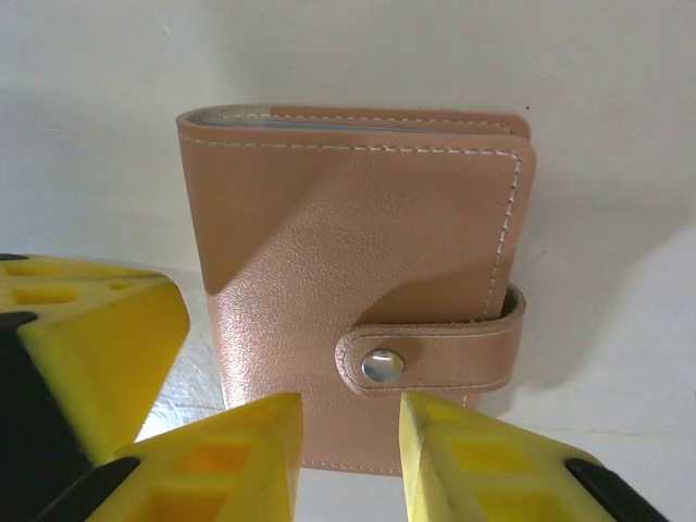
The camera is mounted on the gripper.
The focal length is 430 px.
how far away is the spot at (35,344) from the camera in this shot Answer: approx. 7 centimeters
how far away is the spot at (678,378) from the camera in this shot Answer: approx. 12 centimeters
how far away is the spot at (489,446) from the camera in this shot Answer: approx. 7 centimeters
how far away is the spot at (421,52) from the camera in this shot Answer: approx. 9 centimeters
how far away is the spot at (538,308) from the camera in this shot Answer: approx. 11 centimeters
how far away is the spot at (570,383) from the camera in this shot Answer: approx. 12 centimeters
